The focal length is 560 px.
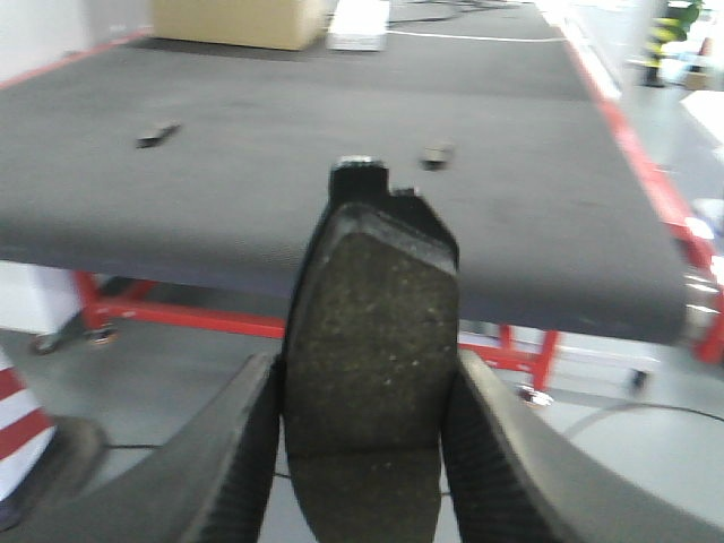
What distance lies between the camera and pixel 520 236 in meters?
0.70

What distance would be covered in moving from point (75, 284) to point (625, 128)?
144.2 cm

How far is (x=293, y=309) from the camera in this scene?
11.9cm

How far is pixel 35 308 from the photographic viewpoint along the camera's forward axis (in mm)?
1547

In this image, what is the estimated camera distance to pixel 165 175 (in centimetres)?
83.2

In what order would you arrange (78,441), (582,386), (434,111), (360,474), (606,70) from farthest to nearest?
(582,386) → (606,70) → (78,441) → (434,111) → (360,474)

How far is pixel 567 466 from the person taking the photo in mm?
76

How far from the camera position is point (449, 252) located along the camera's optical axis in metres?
0.12

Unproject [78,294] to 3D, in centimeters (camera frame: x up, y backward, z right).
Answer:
(-11.9, -162.5, -81.1)

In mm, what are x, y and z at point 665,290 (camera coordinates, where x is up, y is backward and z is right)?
(-40, -616, 333)

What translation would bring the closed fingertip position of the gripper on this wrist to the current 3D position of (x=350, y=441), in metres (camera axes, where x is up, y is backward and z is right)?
(-0.011, -0.002, -0.002)

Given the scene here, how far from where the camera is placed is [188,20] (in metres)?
1.55

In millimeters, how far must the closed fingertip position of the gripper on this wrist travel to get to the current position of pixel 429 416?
16

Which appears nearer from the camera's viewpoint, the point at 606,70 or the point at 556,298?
the point at 556,298

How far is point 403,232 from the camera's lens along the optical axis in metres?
0.12

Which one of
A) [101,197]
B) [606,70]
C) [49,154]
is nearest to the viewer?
[101,197]

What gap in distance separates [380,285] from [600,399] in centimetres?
157.4

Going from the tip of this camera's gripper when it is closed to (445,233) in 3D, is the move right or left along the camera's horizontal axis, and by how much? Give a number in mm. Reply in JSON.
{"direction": "right", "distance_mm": 18}

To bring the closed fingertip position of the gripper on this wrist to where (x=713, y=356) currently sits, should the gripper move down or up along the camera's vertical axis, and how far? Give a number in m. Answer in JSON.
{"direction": "down", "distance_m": 0.079}

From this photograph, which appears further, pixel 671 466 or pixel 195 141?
pixel 671 466

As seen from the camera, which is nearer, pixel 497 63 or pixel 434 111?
pixel 434 111

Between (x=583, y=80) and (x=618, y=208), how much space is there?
69.0cm

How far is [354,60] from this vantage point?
1.46 metres

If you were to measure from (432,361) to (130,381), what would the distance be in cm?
154.9

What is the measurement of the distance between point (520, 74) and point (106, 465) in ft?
4.40

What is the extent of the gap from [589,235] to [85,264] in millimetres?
630

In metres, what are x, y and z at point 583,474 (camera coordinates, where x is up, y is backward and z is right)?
(-0.029, -0.074, 0.029)
